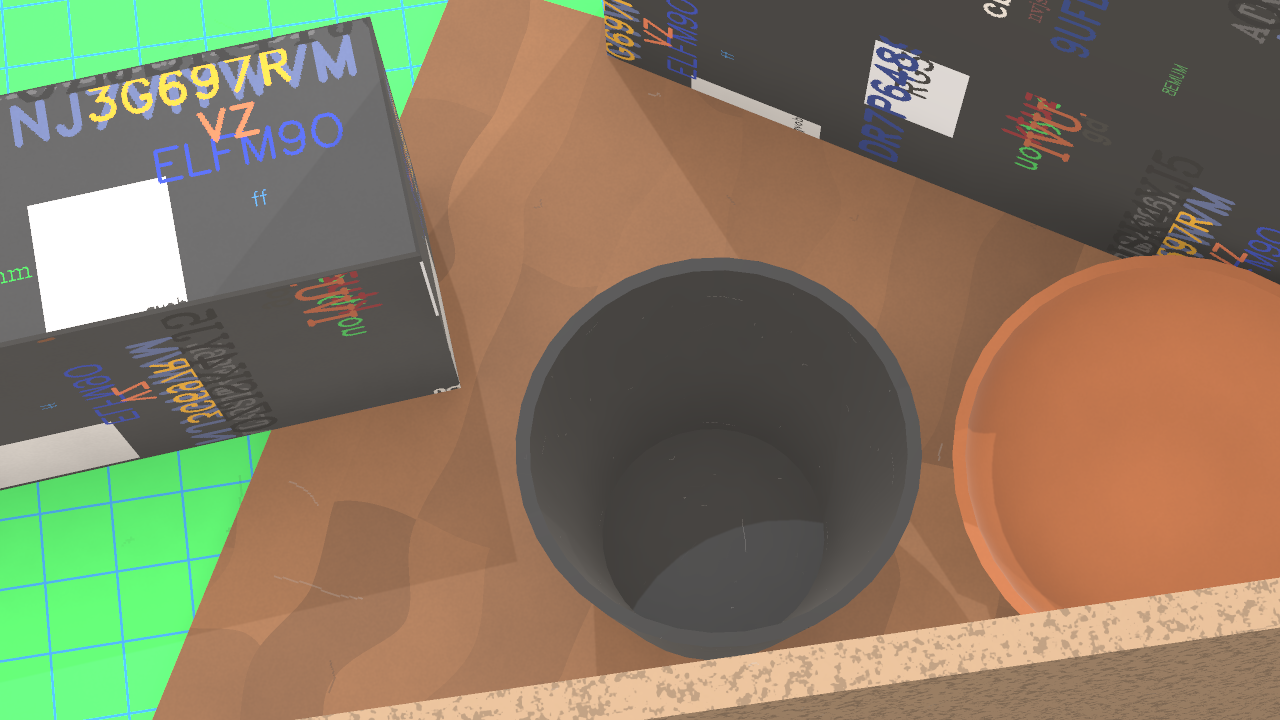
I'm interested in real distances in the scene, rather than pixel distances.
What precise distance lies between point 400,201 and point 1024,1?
13.8 centimetres

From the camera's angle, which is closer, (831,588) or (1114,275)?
(831,588)

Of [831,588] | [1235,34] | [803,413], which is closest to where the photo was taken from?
[1235,34]

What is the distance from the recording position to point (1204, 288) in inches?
21.11

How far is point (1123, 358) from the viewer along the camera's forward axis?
546 millimetres

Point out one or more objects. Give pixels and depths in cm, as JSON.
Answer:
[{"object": "bowl", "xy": [1126, 436], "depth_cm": 54.3}]

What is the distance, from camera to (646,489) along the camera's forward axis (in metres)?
0.540

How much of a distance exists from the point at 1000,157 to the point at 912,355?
54mm

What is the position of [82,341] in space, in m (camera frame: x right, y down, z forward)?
(-0.118, -0.004, 0.470)

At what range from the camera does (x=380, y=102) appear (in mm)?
478

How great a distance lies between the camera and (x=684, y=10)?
53.9cm

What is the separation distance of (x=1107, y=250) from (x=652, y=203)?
11.6 cm

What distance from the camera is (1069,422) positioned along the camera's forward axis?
1.785 feet

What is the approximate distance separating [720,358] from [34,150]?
0.159 meters

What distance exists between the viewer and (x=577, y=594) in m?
0.537

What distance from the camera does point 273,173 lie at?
0.473 metres

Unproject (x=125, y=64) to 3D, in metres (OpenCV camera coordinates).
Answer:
(-0.136, -0.078, 0.586)

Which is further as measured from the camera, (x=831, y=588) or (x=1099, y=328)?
(x=1099, y=328)
